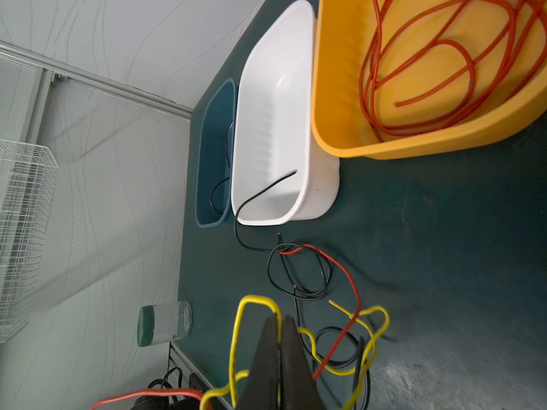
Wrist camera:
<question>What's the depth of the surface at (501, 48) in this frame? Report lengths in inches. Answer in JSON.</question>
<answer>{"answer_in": 6.1}</answer>
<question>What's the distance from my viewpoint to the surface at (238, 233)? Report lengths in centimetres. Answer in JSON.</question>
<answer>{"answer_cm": 45.3}</answer>
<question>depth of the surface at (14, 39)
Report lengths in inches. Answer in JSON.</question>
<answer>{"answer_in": 23.2}</answer>
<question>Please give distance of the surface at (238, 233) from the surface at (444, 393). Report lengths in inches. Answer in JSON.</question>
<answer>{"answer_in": 13.8}</answer>
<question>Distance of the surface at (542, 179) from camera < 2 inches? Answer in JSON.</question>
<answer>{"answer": false}</answer>
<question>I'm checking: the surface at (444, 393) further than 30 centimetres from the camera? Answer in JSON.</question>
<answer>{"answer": false}</answer>
